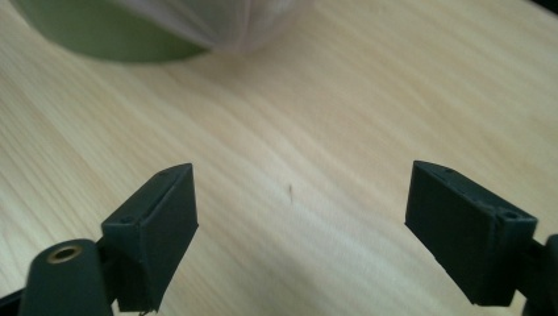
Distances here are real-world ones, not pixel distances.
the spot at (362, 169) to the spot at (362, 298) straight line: 7.2 cm
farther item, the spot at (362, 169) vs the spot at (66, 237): The spot at (362, 169)
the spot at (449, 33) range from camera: 26.6 cm
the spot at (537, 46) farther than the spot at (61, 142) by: 13.1 cm
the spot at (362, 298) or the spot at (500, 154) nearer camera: The spot at (362, 298)
